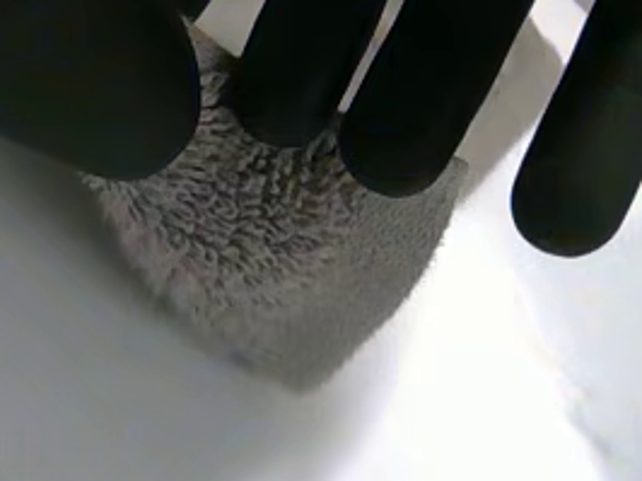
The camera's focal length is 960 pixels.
<question>Please report the distance between the lens and point (22, 233).</question>
<answer>Around 6.6 inches</answer>
<question>Please report the distance between the lens and point (382, 453).</question>
<answer>Around 7.9 inches</answer>
<question>Please report the distance between the lens and point (428, 346).</question>
<answer>Around 9.3 inches</answer>
<question>Please report the distance between the lens and point (257, 450).</question>
<answer>Around 7.0 inches</answer>
<question>Please report the distance between the lens and point (372, 465).</question>
<answer>Around 7.7 inches</answer>
<question>Please report the distance between the lens and point (148, 279).</question>
<answer>Around 7.1 inches</answer>
